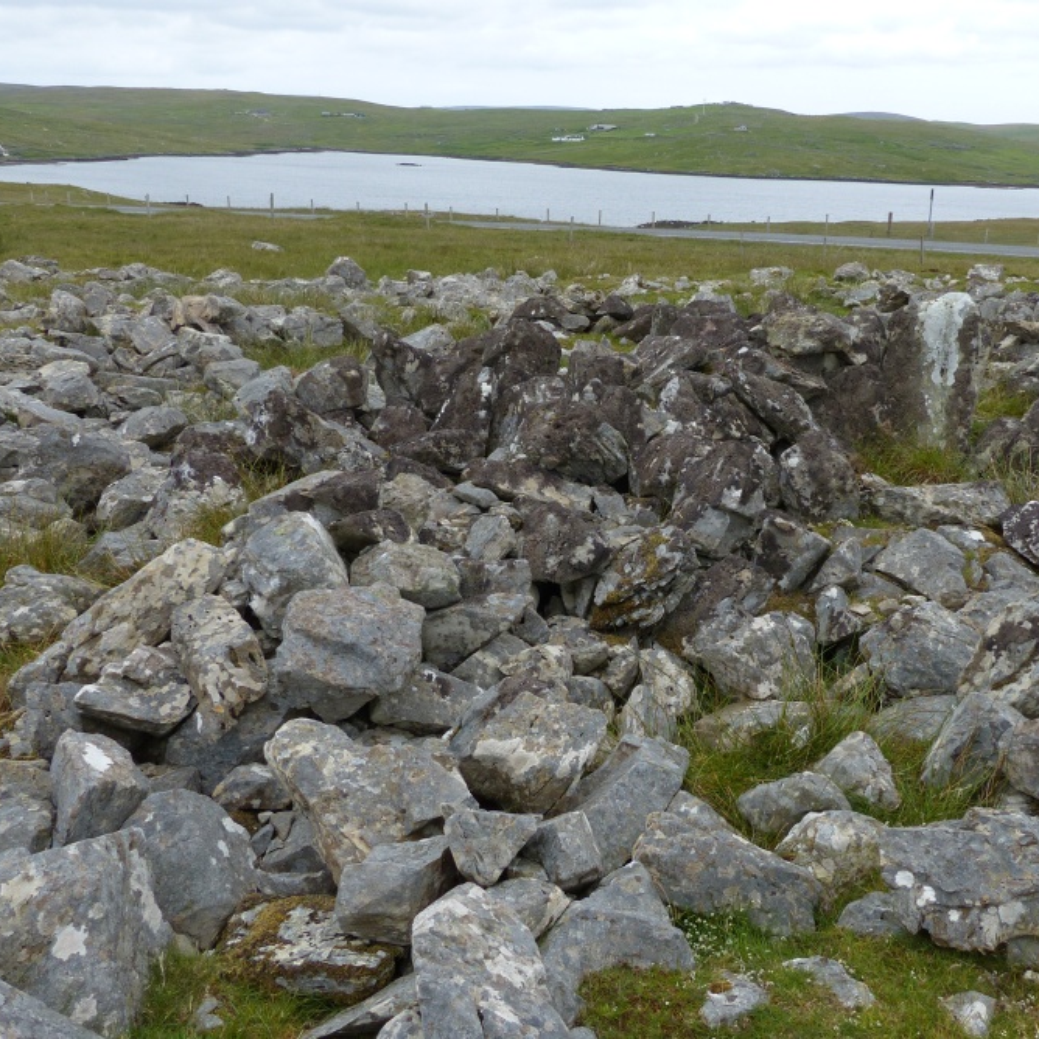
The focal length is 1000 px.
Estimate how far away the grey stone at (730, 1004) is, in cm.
436.3
